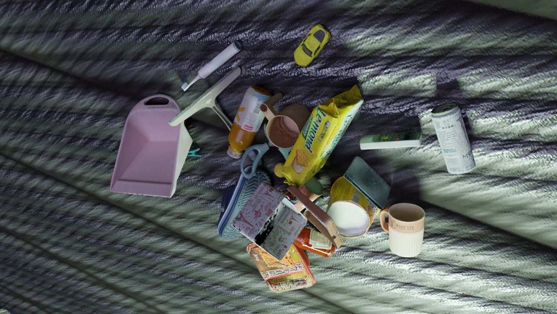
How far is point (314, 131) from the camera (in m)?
0.89
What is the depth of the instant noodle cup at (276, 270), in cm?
117.8
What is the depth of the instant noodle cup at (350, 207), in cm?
99.3
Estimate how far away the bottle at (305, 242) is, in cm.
108.5
